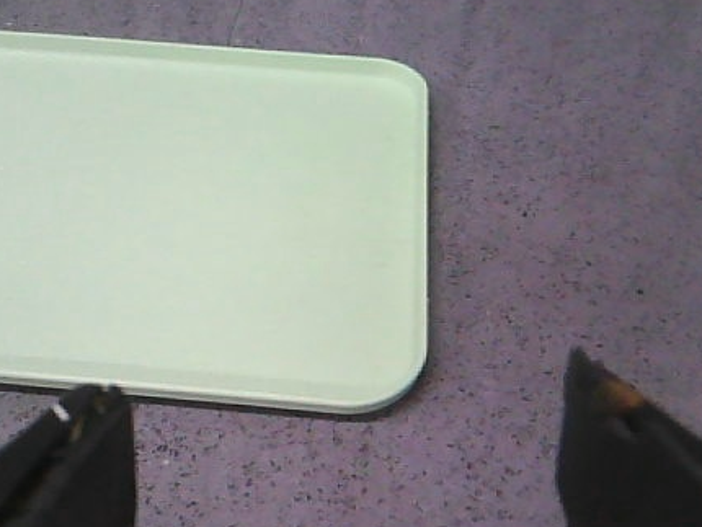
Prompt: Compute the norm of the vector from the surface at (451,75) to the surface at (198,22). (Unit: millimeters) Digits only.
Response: 181

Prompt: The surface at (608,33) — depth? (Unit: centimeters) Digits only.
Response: 55.9

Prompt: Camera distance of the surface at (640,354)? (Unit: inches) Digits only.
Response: 14.2

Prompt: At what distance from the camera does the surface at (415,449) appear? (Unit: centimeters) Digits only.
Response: 32.3

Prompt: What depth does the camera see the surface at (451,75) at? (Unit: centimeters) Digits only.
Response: 51.5

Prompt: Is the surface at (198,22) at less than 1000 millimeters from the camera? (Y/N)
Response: Y.

